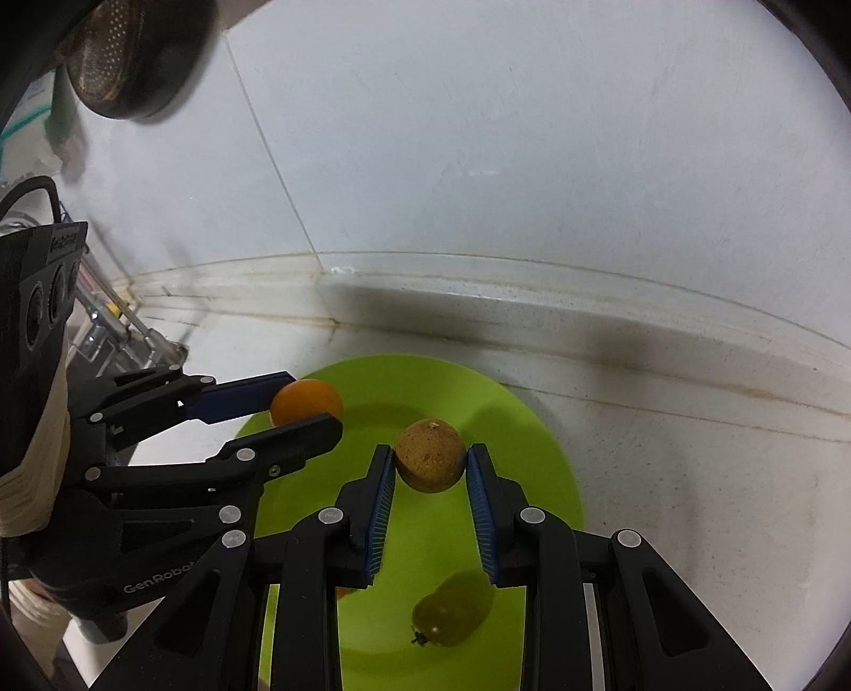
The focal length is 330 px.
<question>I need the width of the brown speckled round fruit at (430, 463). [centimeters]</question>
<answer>2.4 cm.</answer>
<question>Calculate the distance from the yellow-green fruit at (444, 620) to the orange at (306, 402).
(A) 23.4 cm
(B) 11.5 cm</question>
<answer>B</answer>
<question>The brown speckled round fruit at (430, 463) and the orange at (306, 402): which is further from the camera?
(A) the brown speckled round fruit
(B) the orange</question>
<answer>B</answer>
